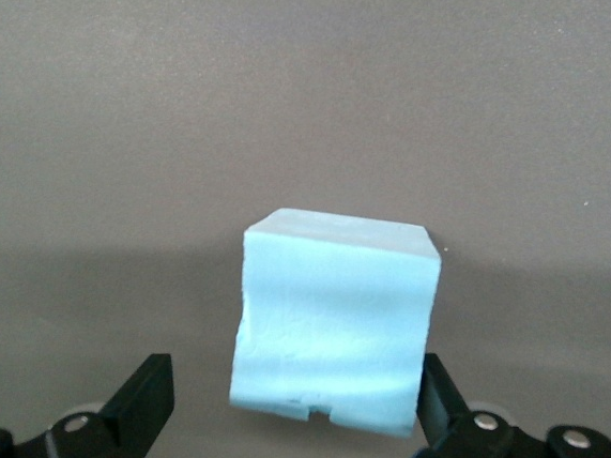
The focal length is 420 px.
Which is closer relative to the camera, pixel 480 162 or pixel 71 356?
pixel 480 162

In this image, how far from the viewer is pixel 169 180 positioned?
0.187 metres

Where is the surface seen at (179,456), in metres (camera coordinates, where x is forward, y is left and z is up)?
(0.210, 0.064, -0.115)

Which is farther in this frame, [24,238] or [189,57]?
[24,238]

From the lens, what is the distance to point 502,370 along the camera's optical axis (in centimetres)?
18.3

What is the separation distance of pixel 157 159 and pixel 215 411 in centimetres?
12.3

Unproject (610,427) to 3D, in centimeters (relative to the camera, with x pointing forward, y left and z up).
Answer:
(18.1, -13.5, -8.8)

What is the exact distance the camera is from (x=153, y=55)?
17.9 cm

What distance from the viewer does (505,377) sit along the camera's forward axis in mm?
183

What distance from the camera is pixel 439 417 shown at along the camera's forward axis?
11.8 cm

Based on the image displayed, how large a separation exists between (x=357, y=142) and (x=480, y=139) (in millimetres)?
51

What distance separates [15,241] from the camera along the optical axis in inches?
7.91

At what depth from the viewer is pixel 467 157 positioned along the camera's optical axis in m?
0.170

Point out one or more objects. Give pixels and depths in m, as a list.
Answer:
- blue block [337,322]: 0.130 m

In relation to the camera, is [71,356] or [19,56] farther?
[71,356]

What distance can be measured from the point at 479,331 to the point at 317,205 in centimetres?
9.1

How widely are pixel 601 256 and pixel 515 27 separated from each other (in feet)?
0.330

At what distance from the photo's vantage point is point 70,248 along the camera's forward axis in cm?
19.8
